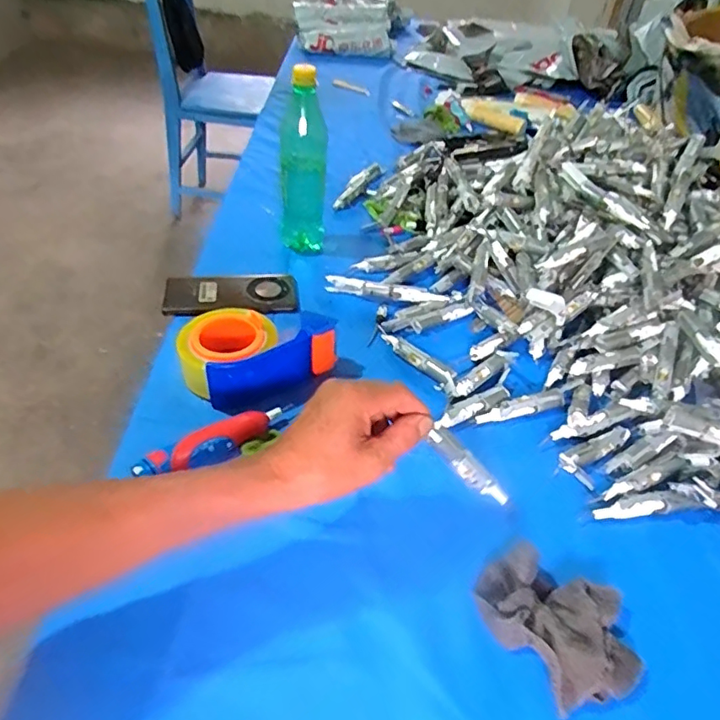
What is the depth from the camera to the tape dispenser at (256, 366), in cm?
61.0
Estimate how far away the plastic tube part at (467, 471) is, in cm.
47.8
